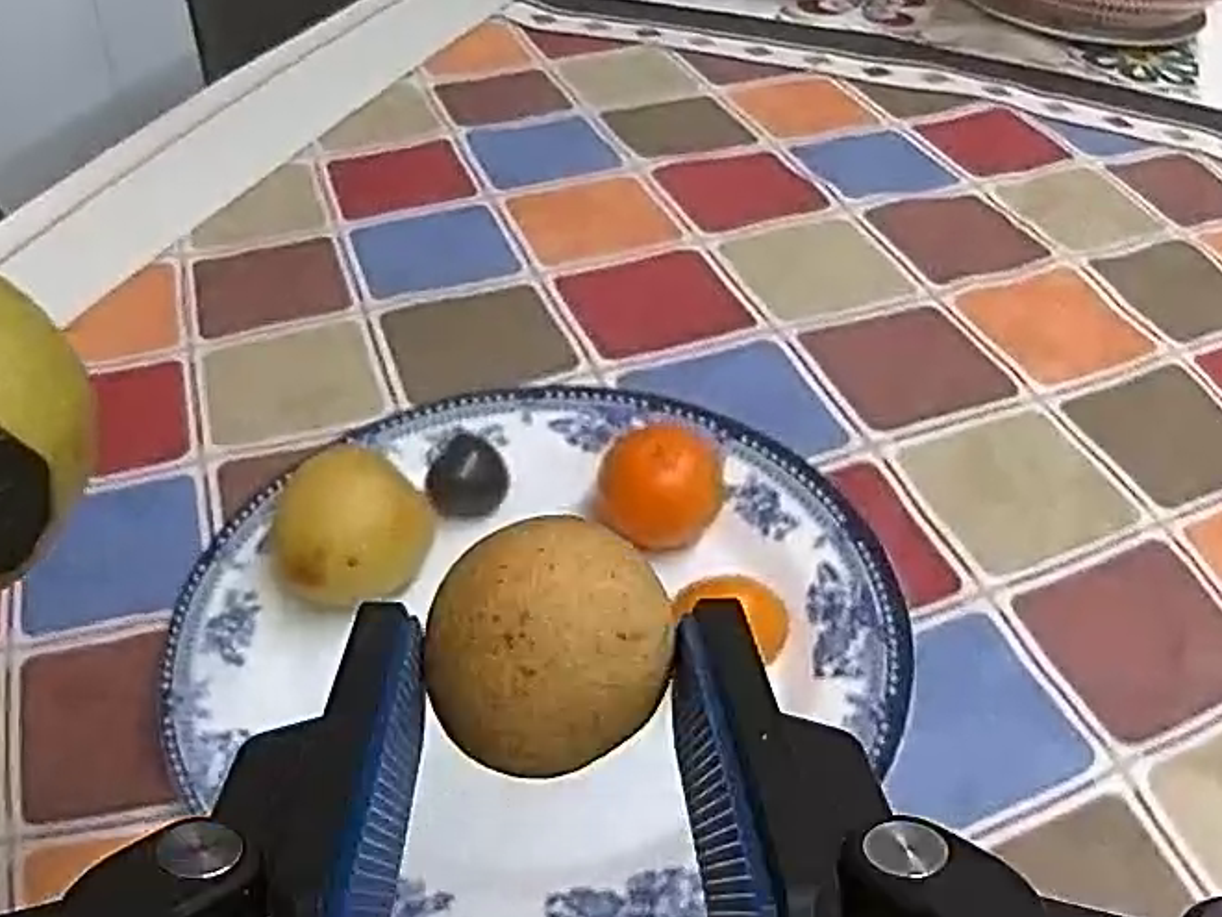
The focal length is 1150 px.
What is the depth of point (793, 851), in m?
0.08
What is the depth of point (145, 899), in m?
0.07
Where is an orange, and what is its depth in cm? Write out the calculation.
Position in the image: (658, 477)
Edges: (660, 423), (660, 551)
Size in pixels = 551 - 423 = 128 px
Real size ≈ 3.9 cm
Depth = focal length * real size / size in pixels = 1150 * 3.9 / 128 = 35.0 cm
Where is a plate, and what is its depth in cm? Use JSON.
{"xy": [554, 879], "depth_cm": 26.3}
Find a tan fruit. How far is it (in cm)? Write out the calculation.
Position in the image: (554, 619)
Edges: (548, 517), (548, 775)
Size in pixels = 775 - 517 = 258 px
Real size ≈ 2.8 cm
Depth = focal length * real size / size in pixels = 1150 * 2.8 / 258 = 12.5 cm
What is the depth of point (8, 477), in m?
0.12
